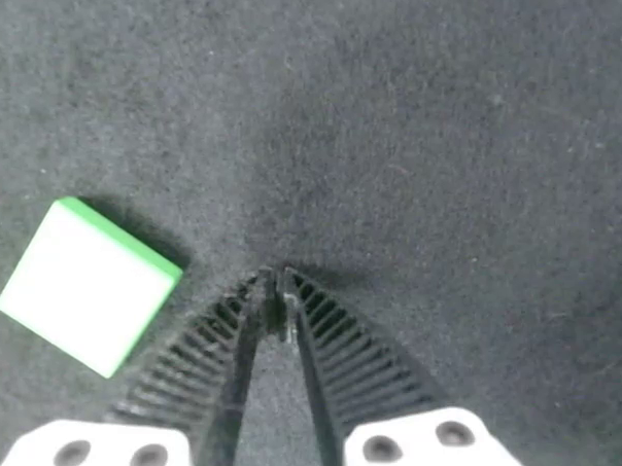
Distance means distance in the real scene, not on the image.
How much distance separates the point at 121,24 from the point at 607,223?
0.421ft

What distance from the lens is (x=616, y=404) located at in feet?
0.412

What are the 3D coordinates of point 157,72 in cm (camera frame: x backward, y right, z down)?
(-11.4, -3.8, -3.9)

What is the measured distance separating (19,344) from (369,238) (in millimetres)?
104

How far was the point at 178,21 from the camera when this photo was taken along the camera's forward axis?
0.111 m

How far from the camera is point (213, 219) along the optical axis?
0.122 metres

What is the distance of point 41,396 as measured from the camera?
0.454 feet

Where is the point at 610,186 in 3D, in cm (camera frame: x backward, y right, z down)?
(-11.4, 7.3, -1.1)

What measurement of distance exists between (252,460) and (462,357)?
6.7cm

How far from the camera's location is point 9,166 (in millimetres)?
123

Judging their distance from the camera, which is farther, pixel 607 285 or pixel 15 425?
pixel 15 425

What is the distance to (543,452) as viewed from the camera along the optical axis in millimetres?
130

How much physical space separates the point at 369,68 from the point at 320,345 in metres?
0.065

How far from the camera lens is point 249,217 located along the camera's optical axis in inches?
4.76

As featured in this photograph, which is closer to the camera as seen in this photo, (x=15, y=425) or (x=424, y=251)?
(x=424, y=251)

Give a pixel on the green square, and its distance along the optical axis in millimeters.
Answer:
[90, 284], 119 millimeters

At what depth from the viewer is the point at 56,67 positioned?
116 millimetres
